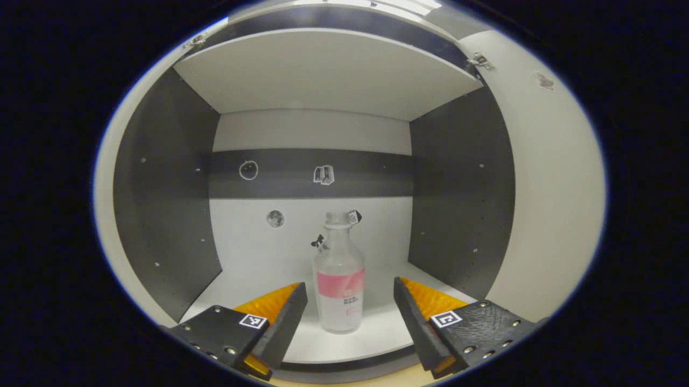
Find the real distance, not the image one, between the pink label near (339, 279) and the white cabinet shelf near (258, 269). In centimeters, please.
28.7 cm

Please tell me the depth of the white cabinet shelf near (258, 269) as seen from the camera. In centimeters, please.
34.5 cm

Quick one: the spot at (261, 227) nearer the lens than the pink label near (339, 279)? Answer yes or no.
no

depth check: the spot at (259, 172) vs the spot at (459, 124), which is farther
the spot at (259, 172)

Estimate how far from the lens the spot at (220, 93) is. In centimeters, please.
22.5 cm

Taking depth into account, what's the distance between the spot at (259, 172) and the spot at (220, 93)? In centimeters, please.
23.2 cm

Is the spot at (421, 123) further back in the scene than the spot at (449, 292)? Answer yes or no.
yes

